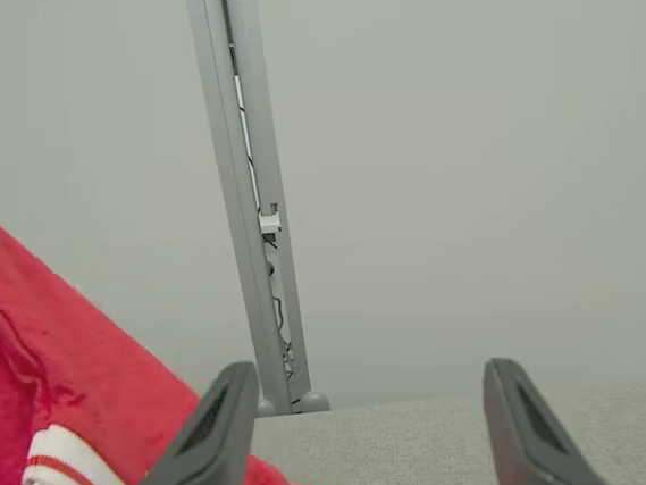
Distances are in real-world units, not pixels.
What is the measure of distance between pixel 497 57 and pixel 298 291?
36.4 centimetres

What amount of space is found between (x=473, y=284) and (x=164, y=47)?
456mm

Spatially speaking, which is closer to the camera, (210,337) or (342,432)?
(342,432)

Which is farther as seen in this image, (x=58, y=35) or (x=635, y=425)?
(x=58, y=35)

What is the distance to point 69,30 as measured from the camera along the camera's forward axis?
2.171 feet

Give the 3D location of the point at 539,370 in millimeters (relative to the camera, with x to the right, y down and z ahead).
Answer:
(296, 174, 730)

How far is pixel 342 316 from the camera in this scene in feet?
2.40

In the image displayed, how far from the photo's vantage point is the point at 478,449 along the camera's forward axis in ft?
1.21

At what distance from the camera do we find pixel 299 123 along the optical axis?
683 millimetres

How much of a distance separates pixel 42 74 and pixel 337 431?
0.52 metres

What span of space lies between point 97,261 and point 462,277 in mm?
458

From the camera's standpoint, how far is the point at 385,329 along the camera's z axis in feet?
2.41

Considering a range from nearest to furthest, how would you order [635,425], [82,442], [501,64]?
1. [82,442]
2. [635,425]
3. [501,64]

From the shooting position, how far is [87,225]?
705 mm

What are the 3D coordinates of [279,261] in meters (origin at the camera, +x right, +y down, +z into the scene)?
(-0.055, 0.026, 0.721)

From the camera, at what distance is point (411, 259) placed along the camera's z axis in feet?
2.33

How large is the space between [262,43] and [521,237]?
0.38 metres

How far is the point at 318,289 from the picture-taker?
2.382 ft

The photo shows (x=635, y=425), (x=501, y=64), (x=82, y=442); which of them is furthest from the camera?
(x=501, y=64)

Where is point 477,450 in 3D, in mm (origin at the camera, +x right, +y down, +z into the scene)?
(107, 144, 366)

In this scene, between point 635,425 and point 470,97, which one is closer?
point 635,425

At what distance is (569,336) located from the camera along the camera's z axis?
2.367 ft

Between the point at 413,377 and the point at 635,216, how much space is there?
1.148ft
